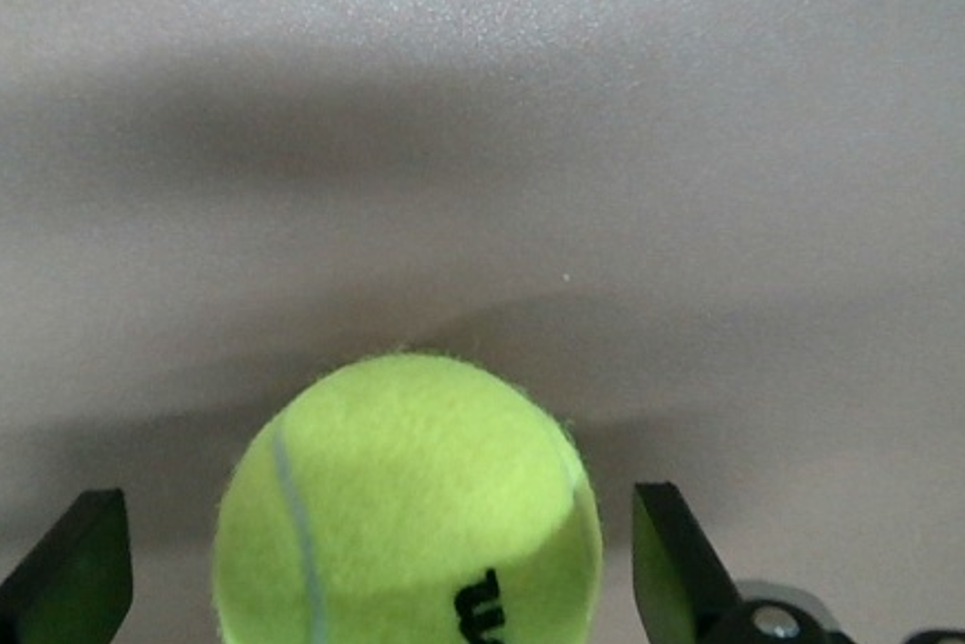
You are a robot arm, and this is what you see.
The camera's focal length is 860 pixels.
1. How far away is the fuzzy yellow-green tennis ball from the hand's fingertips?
roughly 3.5 centimetres
